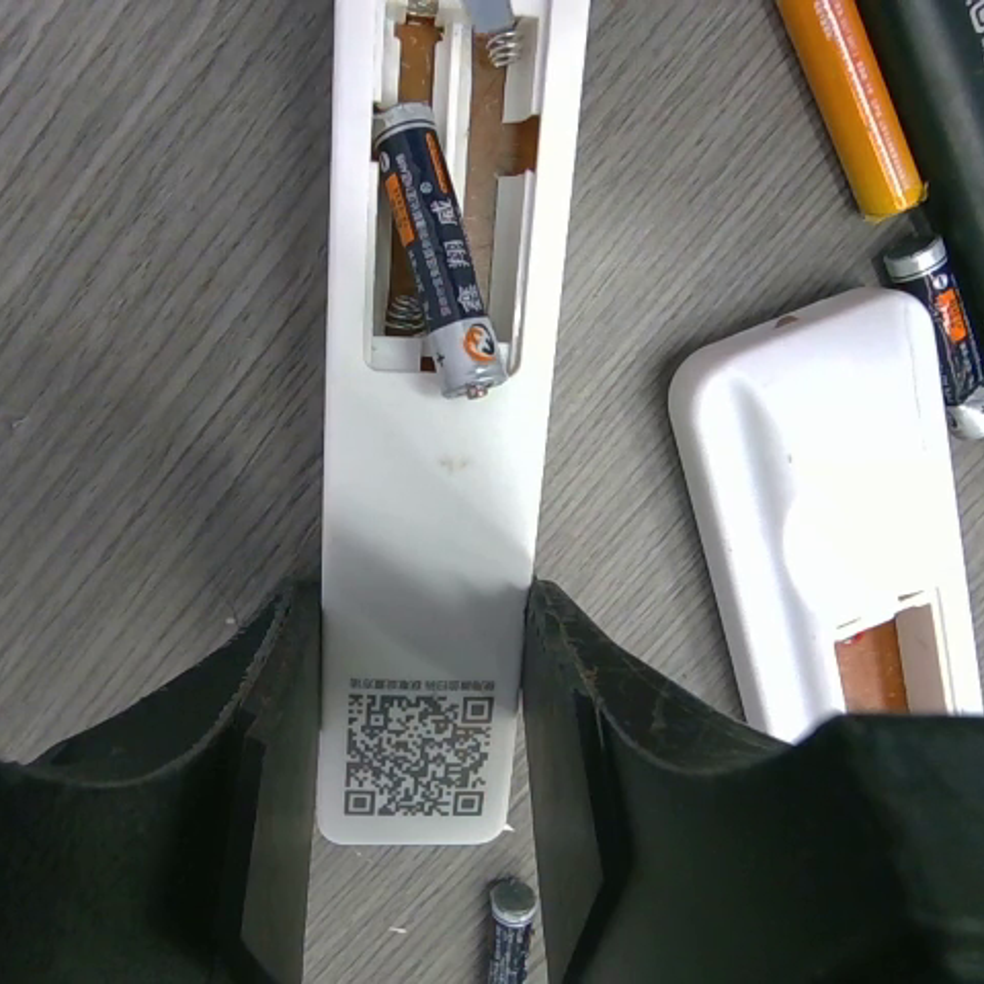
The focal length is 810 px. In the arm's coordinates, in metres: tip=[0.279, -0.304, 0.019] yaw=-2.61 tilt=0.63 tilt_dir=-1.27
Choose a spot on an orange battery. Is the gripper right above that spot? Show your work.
Orange battery: at (829, 31)
Going straight down, the gripper lands at: (422, 595)
Offset right in the picture ≈ 0.068 m
Offset up in the picture ≈ 0.097 m
Picture right, in the arm's axes = (cos(yaw), sin(yaw)) = (cos(-2.61), sin(-2.61)) = (-0.862, -0.507)
Picture up, in the arm's axes = (-sin(yaw), cos(yaw)) = (0.507, -0.862)
Move = offset right * picture right + offset up * picture up = 0.068 * (-0.862, -0.507) + 0.097 * (0.507, -0.862) = (-0.009, -0.118) m
Target = tip + move = (0.279, -0.304) + (-0.009, -0.118) = (0.270, -0.422) m
Length of the move = sqrt((-0.009)^2 + (-0.118)^2) = 0.118 m
Lined up (within 0.02 m)? 0.118 >= 0.02, so no
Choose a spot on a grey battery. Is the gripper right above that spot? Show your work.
Grey battery: at (413, 169)
Going straight down, the gripper lands at: (422, 595)
Offset right in the picture ≈ -0.003 m
Offset up in the picture ≈ 0.071 m
Picture right, in the arm's axes = (cos(yaw), sin(yaw)) = (cos(-2.61), sin(-2.61)) = (-0.862, -0.507)
Picture up, in the arm's axes = (-sin(yaw), cos(yaw)) = (0.507, -0.862)
Move = offset right * picture right + offset up * picture up = -0.003 * (-0.862, -0.507) + 0.071 * (0.507, -0.862) = (0.039, -0.060) m
Target = tip + move = (0.279, -0.304) + (0.039, -0.060) = (0.318, -0.364) m
Length of the move = sqrt(0.039^2 + (-0.060)^2) = 0.072 m
Lined up (within 0.02 m)? 0.072 >= 0.02, so no
